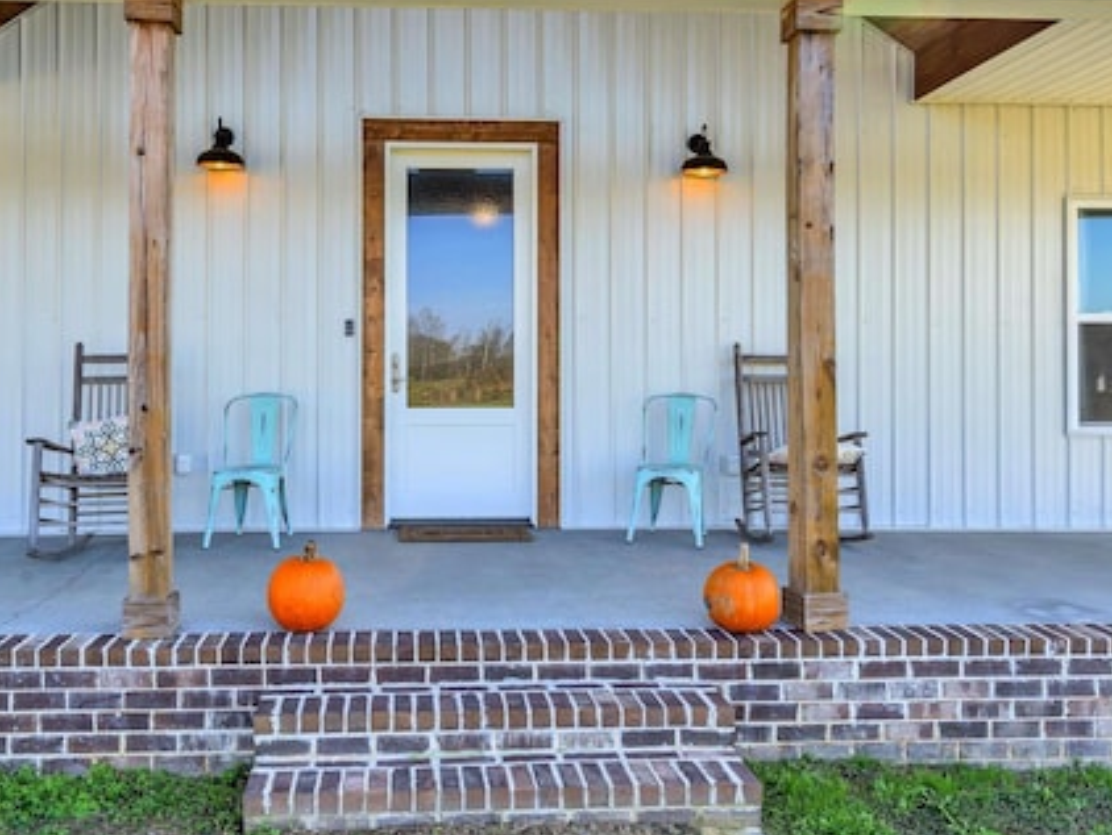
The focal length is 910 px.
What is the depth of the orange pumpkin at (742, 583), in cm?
282.2
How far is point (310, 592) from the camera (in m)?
2.795
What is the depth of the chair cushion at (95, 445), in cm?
409.0
